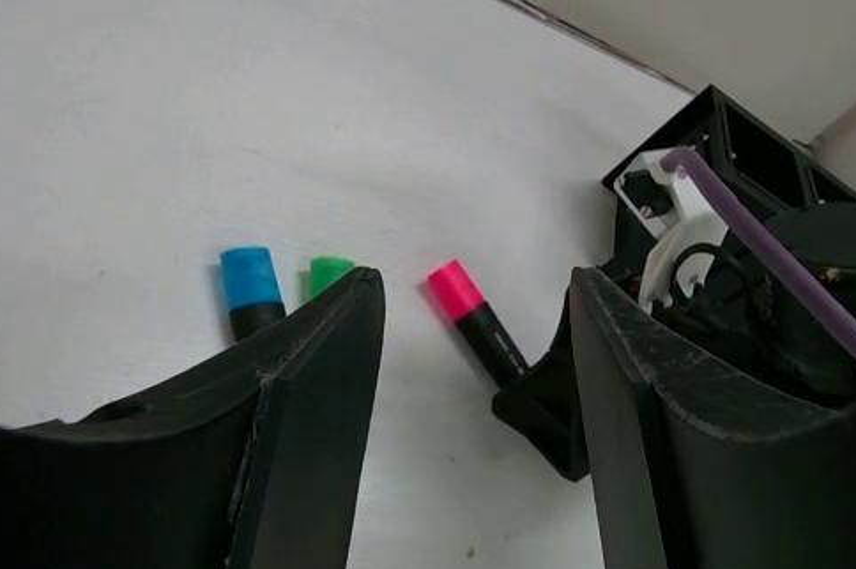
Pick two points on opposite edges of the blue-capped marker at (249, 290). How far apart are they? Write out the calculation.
Physical span ≈ 2.4 cm
Endpoints: (227, 297), (276, 284)
Span in pixels = √((276 − 227)² + (297 − 284)²) = 51 px
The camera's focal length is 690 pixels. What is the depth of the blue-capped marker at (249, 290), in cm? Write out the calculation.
Distance = focal length × physical span / span in pixels = 690 × 2.4 / 51 = 32.5 cm
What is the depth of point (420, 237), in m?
0.444
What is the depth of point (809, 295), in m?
0.224
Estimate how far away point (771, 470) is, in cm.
4.6
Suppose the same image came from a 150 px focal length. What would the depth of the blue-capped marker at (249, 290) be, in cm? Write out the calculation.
Distance = focal length × physical span / span in pixels = 150 × 2.4 / 51 = 7.1 cm
